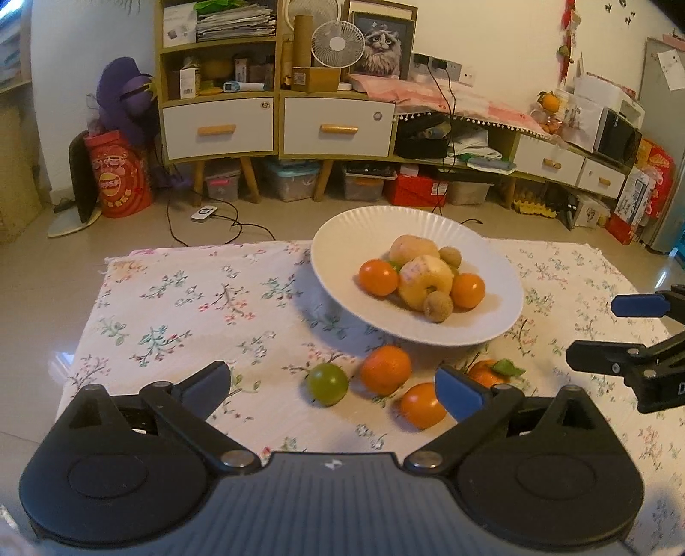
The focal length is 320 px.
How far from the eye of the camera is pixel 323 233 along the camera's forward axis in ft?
1.028

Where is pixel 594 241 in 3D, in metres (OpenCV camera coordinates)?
(1.365, -0.266, 1.228)

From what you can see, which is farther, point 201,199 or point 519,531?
point 201,199

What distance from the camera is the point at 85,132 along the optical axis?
2.697 ft

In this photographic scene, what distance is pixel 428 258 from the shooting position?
0.272 metres

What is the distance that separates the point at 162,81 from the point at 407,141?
2.787 feet

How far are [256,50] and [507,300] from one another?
1.100 meters

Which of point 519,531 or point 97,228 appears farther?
point 97,228

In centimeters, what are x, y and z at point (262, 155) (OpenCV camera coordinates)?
(-23.4, -45.5, 97.3)

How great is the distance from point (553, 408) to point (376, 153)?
3.563ft

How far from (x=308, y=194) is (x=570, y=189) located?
1.327 metres

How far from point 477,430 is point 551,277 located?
0.399 m

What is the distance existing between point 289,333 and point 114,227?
1085 mm

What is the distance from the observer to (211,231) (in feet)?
3.155

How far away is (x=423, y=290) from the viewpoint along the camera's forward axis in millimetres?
270

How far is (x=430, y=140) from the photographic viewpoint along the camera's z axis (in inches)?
39.08

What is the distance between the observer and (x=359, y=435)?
20.6 cm

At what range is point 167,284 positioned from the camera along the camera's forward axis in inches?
11.64

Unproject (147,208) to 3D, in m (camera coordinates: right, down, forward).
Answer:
(-0.721, -0.327, 1.062)

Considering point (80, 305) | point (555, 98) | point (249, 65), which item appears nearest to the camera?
point (80, 305)

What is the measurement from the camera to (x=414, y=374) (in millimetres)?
244

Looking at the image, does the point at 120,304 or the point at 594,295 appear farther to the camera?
the point at 594,295

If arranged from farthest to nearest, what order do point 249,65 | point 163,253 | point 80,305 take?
point 249,65 > point 80,305 > point 163,253
